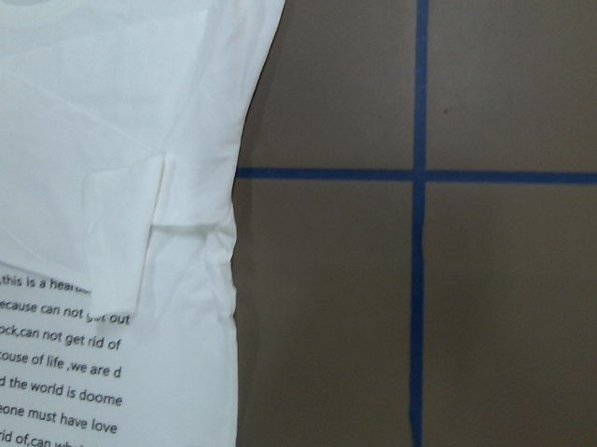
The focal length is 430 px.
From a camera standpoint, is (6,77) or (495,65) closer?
(495,65)

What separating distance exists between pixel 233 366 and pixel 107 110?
0.857ft

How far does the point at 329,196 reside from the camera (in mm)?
360

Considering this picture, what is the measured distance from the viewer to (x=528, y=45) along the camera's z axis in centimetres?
35.5

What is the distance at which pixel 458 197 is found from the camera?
1.129ft

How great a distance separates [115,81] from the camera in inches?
16.08

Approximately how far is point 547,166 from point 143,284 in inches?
13.46

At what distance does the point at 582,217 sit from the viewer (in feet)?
1.07

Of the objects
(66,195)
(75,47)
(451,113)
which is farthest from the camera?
(75,47)

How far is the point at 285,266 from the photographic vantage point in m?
0.36

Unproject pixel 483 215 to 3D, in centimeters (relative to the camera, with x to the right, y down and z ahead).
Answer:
(14.5, -0.5, 33.9)

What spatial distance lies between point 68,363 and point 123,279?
84mm

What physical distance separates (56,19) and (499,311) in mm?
493

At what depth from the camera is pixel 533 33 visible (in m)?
0.36

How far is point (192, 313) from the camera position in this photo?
1.172 ft

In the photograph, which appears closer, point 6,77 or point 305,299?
point 305,299

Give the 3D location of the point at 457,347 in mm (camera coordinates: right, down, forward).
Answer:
(120, 95, 327)

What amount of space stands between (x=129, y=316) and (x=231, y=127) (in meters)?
0.18

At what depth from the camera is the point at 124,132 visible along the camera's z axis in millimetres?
396

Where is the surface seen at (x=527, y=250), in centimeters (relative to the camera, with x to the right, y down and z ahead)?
(17.4, 2.1, 33.0)

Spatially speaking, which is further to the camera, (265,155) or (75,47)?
(75,47)

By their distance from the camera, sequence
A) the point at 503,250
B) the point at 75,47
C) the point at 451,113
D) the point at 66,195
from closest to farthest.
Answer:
the point at 503,250, the point at 451,113, the point at 66,195, the point at 75,47

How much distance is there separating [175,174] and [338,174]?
14.3 cm
